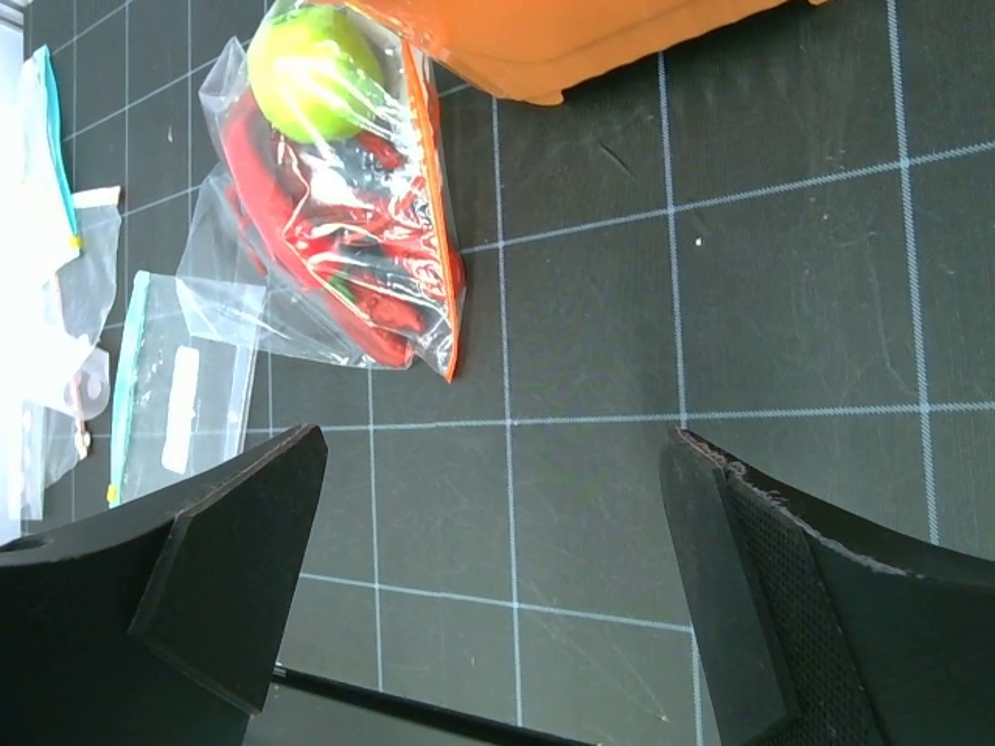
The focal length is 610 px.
left or right of the gripper, the round light-green fruit?
a: right
b: left
b
How far forward until the jaws are level with the round light-green fruit?
a: 27.2 inches
b: 42.4 inches
c: 11.1 inches
d: 17.4 inches
c
